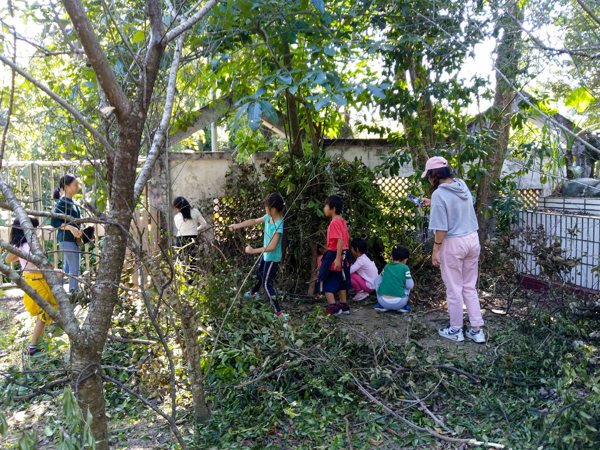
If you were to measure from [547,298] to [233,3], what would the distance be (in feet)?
15.0

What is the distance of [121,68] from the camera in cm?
372

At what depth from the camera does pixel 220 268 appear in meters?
5.32

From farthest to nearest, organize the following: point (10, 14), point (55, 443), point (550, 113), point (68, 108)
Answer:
point (550, 113), point (55, 443), point (10, 14), point (68, 108)

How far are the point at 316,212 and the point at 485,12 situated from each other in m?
3.02

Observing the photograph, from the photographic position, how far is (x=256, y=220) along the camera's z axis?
5.61 metres

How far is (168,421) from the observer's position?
249cm

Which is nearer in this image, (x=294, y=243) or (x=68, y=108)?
(x=68, y=108)

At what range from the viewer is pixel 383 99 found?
20.0 ft

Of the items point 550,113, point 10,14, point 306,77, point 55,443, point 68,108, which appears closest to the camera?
point 68,108

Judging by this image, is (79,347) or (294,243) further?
(294,243)

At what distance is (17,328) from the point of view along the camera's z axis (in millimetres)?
5258

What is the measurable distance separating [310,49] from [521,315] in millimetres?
3608

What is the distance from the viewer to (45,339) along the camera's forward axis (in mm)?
4352

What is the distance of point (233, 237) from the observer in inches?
257

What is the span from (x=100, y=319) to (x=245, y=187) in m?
5.11

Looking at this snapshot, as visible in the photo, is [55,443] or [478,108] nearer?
[55,443]

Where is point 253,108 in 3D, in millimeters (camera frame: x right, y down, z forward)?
(-347, -863, 3549)

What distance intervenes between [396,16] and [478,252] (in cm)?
302

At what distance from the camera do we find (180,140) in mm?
7508

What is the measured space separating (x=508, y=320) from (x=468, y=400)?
215 cm

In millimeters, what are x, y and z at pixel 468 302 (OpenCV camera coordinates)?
(1671, 765, 4730)

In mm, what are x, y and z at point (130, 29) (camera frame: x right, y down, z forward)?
(-1530, -1770, 4320)
